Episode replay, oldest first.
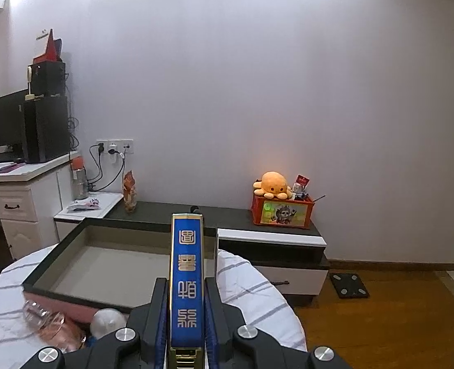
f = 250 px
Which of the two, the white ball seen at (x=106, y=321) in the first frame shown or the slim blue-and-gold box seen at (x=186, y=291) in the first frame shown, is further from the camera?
The white ball.
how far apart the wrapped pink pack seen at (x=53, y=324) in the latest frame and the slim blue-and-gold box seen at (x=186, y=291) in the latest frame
About 0.27 meters.
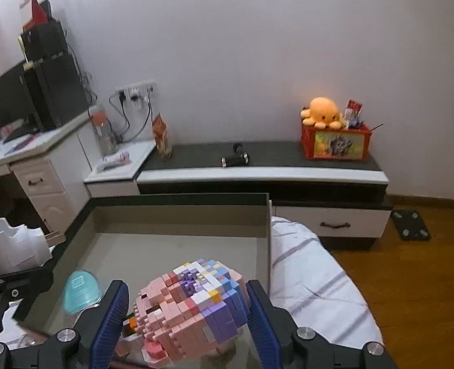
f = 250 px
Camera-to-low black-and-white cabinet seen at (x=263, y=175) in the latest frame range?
About 1.05 meters.
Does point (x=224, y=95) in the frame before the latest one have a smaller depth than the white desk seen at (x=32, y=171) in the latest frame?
No.
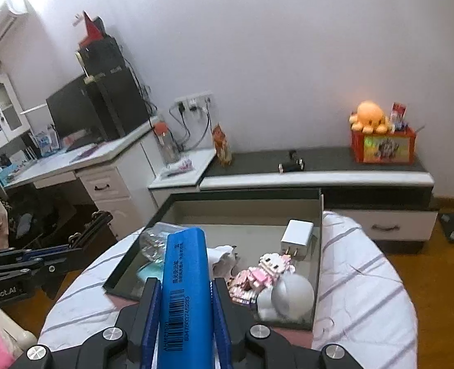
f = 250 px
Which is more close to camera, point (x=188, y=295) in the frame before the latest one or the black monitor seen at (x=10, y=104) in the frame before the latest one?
Point (x=188, y=295) in the frame before the latest one.
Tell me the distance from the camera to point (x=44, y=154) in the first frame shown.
About 1.10 meters.
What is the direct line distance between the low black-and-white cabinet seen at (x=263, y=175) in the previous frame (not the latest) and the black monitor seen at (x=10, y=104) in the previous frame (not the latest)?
About 1.57 meters.
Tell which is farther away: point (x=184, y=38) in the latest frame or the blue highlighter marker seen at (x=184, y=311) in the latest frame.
Point (x=184, y=38) in the latest frame.
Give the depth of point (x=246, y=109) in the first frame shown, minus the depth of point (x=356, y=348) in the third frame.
1.20 meters.
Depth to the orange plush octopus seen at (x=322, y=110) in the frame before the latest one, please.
About 1.03 meters.
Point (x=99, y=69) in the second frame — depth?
About 1.19 meters.
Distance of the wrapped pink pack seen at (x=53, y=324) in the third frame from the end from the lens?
About 0.22 meters.
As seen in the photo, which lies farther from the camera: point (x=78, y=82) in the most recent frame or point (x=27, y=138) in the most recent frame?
Point (x=27, y=138) in the most recent frame.
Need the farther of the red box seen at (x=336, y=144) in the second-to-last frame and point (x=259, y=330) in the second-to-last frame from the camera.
The red box seen at (x=336, y=144) in the second-to-last frame.
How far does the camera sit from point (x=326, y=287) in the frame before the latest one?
About 0.26 meters.
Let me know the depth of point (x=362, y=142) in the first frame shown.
About 1.46 meters.
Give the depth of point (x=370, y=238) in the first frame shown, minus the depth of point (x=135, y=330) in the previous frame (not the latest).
1.56 meters.
